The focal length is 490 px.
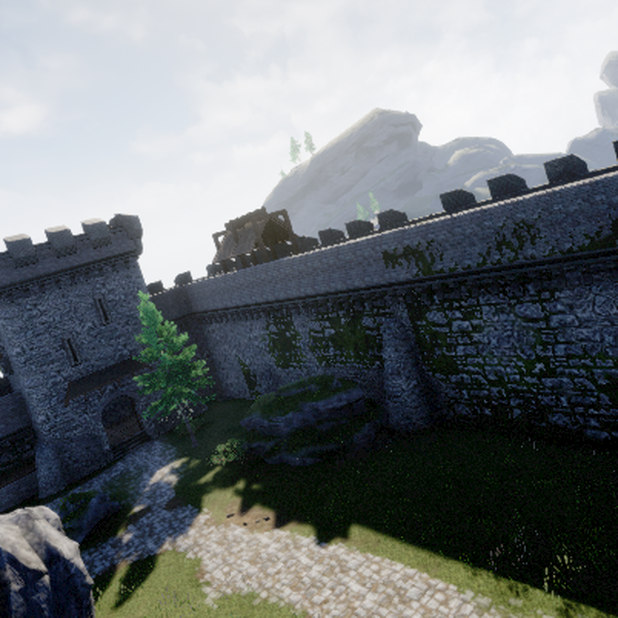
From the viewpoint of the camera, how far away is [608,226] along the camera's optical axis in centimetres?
1631

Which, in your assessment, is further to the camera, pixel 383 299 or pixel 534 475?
pixel 383 299

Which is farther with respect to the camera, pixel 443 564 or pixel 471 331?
pixel 471 331

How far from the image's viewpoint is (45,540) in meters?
14.9

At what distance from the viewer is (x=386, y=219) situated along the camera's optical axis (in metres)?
29.5

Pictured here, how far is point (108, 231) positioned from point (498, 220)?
97.3 feet

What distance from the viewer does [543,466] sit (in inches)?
764

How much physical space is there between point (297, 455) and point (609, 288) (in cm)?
1690

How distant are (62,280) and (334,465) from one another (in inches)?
963

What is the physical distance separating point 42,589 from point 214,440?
824 inches

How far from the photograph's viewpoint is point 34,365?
3589 cm

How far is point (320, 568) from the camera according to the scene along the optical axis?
1849cm

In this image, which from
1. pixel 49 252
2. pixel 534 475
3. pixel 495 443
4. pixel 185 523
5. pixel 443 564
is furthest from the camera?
pixel 49 252

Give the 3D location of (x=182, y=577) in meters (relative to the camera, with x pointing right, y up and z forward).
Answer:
(-4.88, -10.39, 21.14)

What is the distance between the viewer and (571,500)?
17.0 meters

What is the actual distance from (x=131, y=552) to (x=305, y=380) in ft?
38.3

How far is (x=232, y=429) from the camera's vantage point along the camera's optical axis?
35.7 meters

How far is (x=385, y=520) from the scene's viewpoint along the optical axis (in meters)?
19.7

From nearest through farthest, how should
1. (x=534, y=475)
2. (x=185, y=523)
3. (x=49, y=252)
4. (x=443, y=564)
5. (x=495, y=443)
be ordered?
1. (x=443, y=564)
2. (x=534, y=475)
3. (x=495, y=443)
4. (x=185, y=523)
5. (x=49, y=252)

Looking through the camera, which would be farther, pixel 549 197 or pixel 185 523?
pixel 185 523

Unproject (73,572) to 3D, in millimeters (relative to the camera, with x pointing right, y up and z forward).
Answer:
(-6187, -6876, 14455)

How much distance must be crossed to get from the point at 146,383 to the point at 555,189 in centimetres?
2667

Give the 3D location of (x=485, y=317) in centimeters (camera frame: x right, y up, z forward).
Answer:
(810, -32, 2218)
